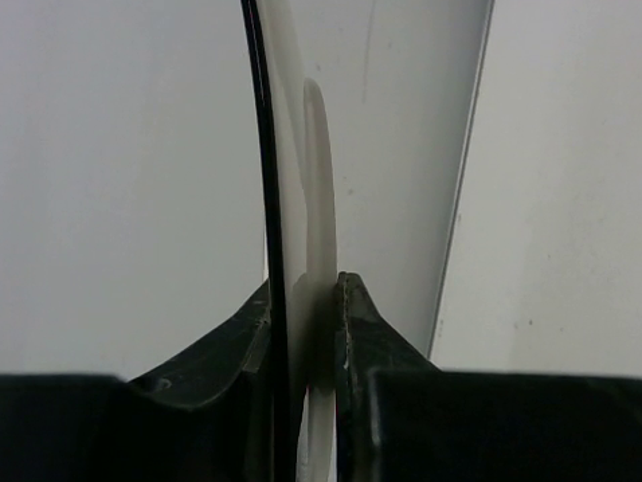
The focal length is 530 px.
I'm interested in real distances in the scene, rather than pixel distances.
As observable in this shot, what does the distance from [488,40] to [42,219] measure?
24.91 inches

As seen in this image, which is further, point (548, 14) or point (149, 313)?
point (149, 313)

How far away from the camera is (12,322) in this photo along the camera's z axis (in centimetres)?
68.8

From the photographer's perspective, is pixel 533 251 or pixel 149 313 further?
pixel 149 313

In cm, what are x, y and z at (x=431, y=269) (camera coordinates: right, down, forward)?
(16.8, 4.2, 79.5)

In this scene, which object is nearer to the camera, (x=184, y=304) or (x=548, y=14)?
(x=548, y=14)

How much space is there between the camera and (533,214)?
1.776 ft

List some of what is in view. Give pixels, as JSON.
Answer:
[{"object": "plate", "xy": [285, 141]}]

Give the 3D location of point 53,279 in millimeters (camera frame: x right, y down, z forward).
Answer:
(-351, 51, 689)

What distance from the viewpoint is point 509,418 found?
3.3cm

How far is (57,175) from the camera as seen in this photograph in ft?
2.205

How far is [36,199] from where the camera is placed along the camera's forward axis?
2.203 ft

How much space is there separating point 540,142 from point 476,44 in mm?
279

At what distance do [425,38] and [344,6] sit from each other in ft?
0.409

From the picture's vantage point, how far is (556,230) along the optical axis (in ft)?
1.645

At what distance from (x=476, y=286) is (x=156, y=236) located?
419 mm

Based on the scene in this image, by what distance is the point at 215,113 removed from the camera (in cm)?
69.7

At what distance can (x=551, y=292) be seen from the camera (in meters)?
0.498
